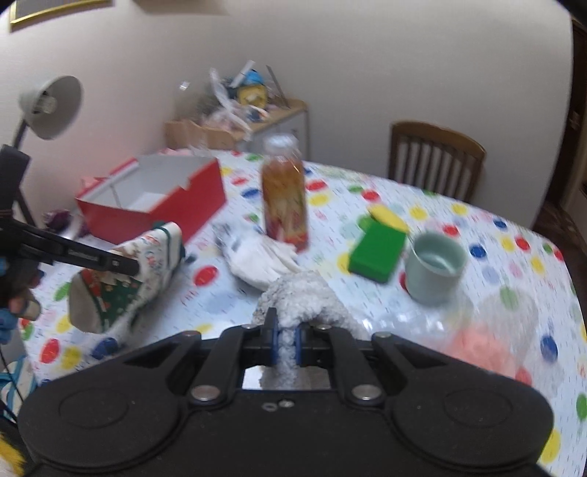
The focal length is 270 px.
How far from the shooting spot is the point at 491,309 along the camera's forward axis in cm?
33.1

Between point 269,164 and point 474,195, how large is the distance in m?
1.207

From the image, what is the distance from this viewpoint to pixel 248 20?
1.040 metres

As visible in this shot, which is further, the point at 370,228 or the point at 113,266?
the point at 370,228

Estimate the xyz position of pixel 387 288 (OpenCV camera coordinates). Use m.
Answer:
(0.148, 0.057, 0.387)

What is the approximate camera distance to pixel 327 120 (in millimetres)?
1262

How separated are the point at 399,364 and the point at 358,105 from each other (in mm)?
1322

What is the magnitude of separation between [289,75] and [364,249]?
46.32 inches

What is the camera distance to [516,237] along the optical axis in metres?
0.453

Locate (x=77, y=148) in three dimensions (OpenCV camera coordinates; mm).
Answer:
(-678, -326, 643)

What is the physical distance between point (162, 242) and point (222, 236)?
12.6cm

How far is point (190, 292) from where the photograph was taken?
399 mm

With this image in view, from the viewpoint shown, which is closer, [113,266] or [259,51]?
[113,266]

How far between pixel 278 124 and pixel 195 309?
927 mm

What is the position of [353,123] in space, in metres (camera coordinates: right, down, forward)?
(0.322, -0.616, 1.207)

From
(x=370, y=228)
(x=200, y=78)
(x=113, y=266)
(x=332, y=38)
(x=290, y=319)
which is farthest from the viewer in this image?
(x=332, y=38)

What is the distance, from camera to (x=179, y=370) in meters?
0.068

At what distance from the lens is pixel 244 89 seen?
3.383 ft

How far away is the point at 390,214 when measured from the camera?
503 mm

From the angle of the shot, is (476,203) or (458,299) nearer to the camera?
(458,299)

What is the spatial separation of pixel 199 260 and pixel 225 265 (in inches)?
2.06

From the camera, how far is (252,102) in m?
1.077

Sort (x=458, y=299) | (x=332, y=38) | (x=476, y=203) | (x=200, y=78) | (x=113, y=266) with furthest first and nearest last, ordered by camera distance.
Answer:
(x=476, y=203) → (x=332, y=38) → (x=200, y=78) → (x=458, y=299) → (x=113, y=266)
